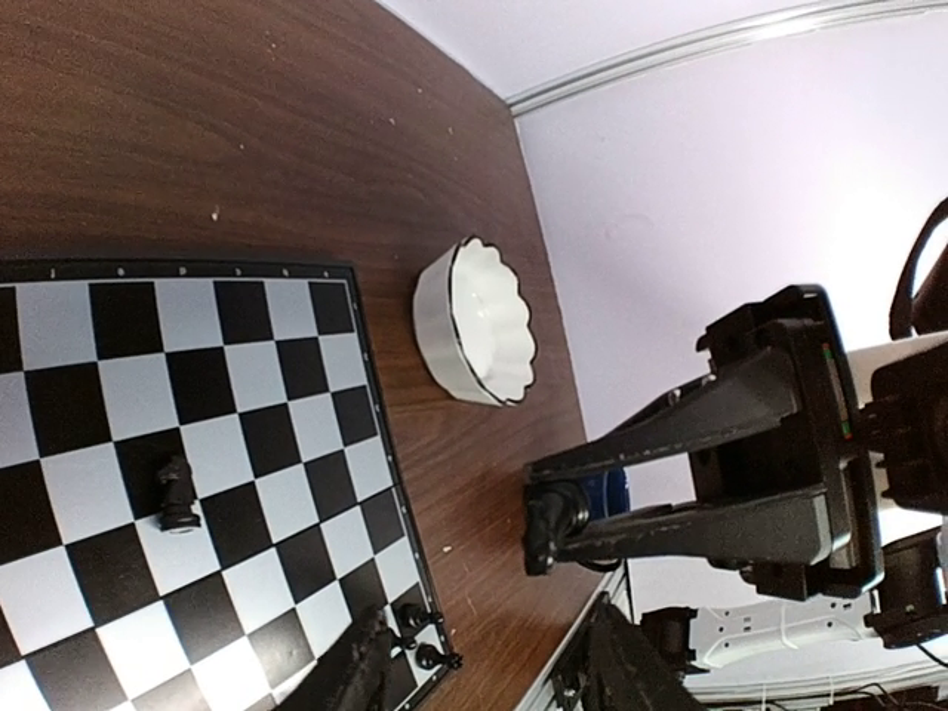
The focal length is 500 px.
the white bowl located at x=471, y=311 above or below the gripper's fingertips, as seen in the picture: above
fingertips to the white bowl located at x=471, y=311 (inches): 14.4
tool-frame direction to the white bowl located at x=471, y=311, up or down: down
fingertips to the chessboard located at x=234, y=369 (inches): 6.9
